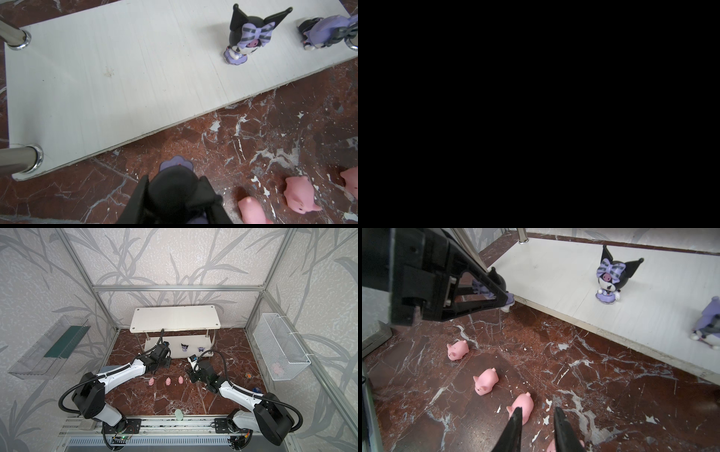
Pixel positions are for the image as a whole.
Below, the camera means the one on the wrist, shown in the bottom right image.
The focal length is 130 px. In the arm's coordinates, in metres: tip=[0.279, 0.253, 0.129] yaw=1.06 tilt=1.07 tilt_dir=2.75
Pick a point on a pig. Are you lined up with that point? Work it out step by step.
Pig: pixel (524, 401)
Spot straight below the gripper: (552, 421)
Offset right in the image ≈ -0.038 m
Offset up in the image ≈ 0.026 m
Image right, in the arm's axes = (cos(yaw), sin(yaw)) = (cos(1.06), sin(1.06)) = (0.489, 0.872)
Image up, in the arm's axes = (-sin(yaw), cos(yaw)) = (-0.872, 0.489)
Move = offset right · image right + offset up · image up = -0.038 · (0.489, 0.872) + 0.026 · (-0.872, 0.489) = (-0.041, -0.020) m
Goal = tip + move = (0.279, 0.253) + (-0.041, -0.020) = (0.238, 0.233) m
Length of the move = √((-0.041)² + (-0.020)²) = 0.046 m
Lined up (within 0.02 m)? 0.046 ≥ 0.02, so no
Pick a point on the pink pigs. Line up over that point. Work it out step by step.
Pink pigs: pixel (486, 381)
Spot straight below the gripper: (552, 421)
Offset right in the image ≈ -0.109 m
Offset up in the image ≈ 0.059 m
Image right, in the arm's axes = (cos(yaw), sin(yaw)) = (cos(1.06), sin(1.06)) = (0.489, 0.872)
Image up, in the arm's axes = (-sin(yaw), cos(yaw)) = (-0.872, 0.489)
Move = offset right · image right + offset up · image up = -0.109 · (0.489, 0.872) + 0.059 · (-0.872, 0.489) = (-0.105, -0.066) m
Goal = tip + move = (0.279, 0.253) + (-0.105, -0.066) = (0.174, 0.187) m
Length of the move = √((-0.105)² + (-0.066)²) = 0.124 m
Lined up to begin with (within 0.02 m)? 0.124 ≥ 0.02, so no
